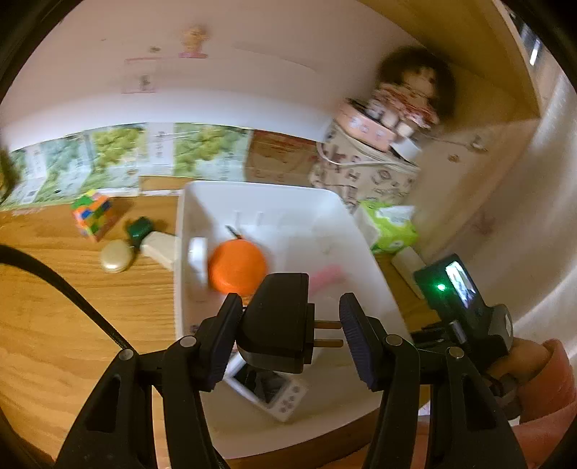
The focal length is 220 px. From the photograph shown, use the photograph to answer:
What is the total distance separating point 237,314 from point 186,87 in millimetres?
398

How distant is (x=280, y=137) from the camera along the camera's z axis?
43.3cm

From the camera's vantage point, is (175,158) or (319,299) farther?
(175,158)

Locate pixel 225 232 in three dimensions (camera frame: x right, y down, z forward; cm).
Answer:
(-10.1, -1.4, 34.4)

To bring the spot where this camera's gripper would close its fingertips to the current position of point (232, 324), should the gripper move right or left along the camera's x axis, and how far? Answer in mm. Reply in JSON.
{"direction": "left", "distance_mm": 26}

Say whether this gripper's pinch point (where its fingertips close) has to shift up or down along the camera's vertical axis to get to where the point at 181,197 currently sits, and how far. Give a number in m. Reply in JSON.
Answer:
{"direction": "up", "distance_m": 0.090}

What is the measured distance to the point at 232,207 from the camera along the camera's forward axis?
32.8 centimetres

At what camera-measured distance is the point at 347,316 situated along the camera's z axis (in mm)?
102

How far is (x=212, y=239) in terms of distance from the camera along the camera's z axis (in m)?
0.33

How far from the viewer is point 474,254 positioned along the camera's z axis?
1.082 feet

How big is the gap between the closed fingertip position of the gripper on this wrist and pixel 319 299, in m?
0.20

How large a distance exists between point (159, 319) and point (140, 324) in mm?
27

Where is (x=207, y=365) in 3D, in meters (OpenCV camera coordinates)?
(-0.029, 0.045, 0.067)

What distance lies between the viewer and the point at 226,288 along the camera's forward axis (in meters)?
0.25

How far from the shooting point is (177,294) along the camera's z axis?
176mm

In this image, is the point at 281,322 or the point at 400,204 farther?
the point at 400,204

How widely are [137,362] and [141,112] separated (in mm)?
432

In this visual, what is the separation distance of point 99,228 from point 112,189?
0.12 m

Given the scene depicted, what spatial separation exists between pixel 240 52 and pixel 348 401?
0.55 metres

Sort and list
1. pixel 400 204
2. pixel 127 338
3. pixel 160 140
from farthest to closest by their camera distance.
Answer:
1. pixel 400 204
2. pixel 160 140
3. pixel 127 338

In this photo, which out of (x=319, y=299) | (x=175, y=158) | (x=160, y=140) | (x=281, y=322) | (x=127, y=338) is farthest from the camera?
(x=175, y=158)

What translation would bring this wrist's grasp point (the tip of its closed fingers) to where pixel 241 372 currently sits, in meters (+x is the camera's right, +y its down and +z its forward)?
(-0.049, 0.104, 0.070)

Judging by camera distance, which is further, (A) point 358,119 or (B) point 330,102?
(B) point 330,102

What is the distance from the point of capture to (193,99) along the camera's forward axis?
0.32 m

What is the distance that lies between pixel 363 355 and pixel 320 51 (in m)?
0.45

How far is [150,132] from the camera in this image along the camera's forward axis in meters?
0.33

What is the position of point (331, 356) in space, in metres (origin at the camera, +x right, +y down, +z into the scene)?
(0.056, 0.153, 0.261)
